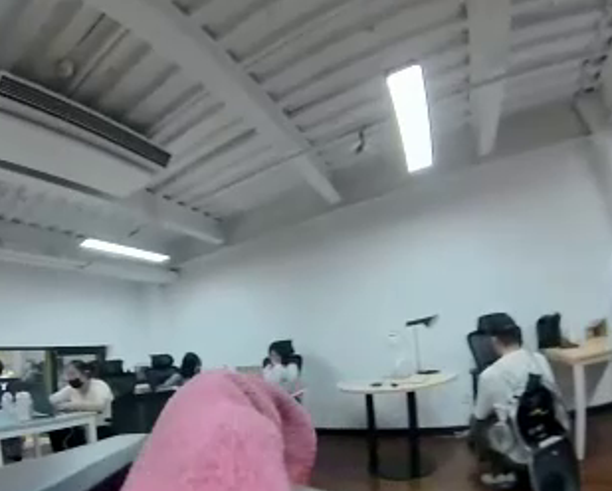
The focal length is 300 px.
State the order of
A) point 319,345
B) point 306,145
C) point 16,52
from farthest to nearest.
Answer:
point 319,345
point 306,145
point 16,52

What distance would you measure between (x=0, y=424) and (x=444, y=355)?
3.701 meters

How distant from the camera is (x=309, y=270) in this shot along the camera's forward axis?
3.651 meters

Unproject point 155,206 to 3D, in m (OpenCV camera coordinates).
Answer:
(-1.577, -0.465, 2.955)

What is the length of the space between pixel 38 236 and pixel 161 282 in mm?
1989

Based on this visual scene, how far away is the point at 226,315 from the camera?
392.4 centimetres

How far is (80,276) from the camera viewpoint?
344.3cm

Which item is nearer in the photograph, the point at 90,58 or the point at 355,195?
the point at 90,58

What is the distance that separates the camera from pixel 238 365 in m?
3.701

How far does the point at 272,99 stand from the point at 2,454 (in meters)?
3.702

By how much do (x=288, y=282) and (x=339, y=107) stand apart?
6.635 feet

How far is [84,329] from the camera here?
3307 millimetres

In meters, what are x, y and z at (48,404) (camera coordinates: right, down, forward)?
(-1.604, 1.038, 1.258)

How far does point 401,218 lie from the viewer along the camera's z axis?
3.390 metres

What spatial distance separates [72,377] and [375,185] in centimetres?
352.4

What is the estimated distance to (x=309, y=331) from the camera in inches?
137.37

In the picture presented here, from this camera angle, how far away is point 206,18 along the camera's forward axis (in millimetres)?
1521

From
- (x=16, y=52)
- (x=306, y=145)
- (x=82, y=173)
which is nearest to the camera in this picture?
(x=16, y=52)

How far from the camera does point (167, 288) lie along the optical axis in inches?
175.92

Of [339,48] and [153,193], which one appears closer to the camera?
[339,48]

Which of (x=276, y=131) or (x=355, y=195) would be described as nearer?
(x=276, y=131)

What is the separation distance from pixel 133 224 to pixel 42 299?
1654 mm

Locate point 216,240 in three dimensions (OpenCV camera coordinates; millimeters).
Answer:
(-1192, -87, 3996)
